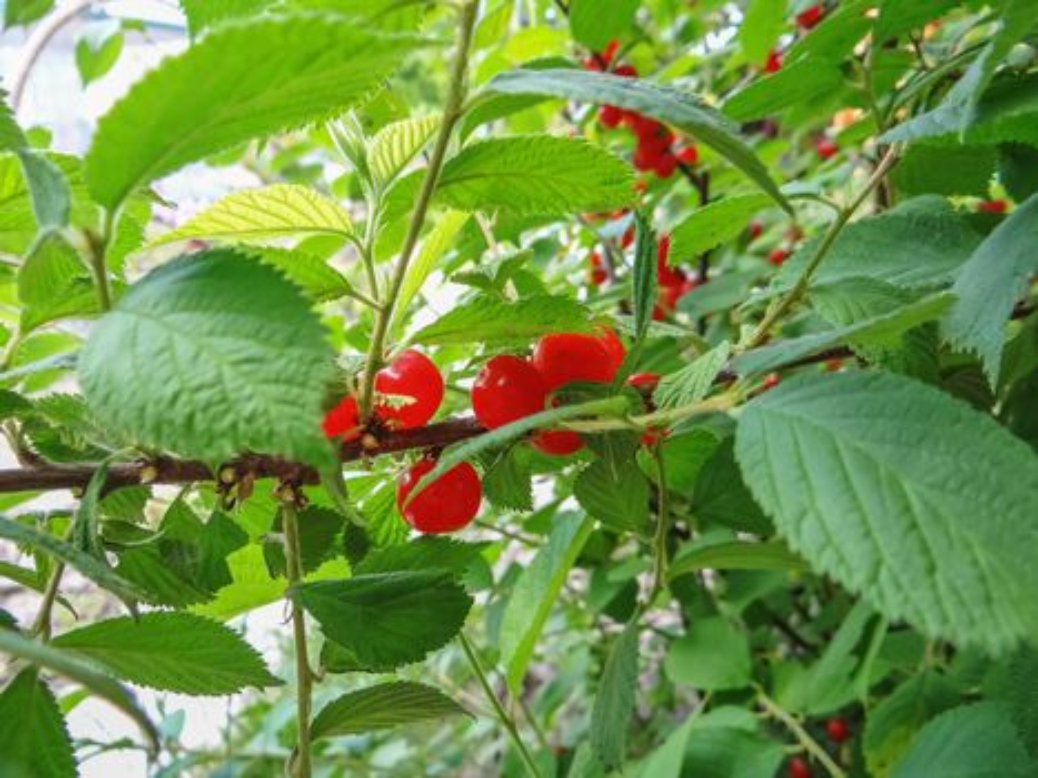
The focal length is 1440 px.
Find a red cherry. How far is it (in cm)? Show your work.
Pixel: (574, 358)
Endpoints: (534, 358), (621, 358)
Span in pixels = 621 - 534 = 87 px
Actual span ≈ 1.3 cm
Distance = focal length · actual span / span in pixels = 1440 · 1.3 / 87 = 21.5 cm
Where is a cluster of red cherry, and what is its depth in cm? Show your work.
Pixel: (492, 412)
Endpoints: (332, 439), (625, 350)
Span in pixels = √((625 - 332)² + (439 - 350)²) = 306 px
Actual span ≈ 4.6 cm
Distance = focal length · actual span / span in pixels = 1440 · 4.6 / 306 = 21.6 cm
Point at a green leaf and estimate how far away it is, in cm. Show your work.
Pixel: (234, 96)
Endpoints: (87, 158), (398, 38)
Span in pixels = √((398 - 87)² + (158 - 38)²) = 333 px
Actual span ≈ 3.7 cm
Distance = focal length · actual span / span in pixels = 1440 · 3.7 / 333 = 16.0 cm
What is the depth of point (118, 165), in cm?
16.3
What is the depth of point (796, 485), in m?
0.170
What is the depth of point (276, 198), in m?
0.206
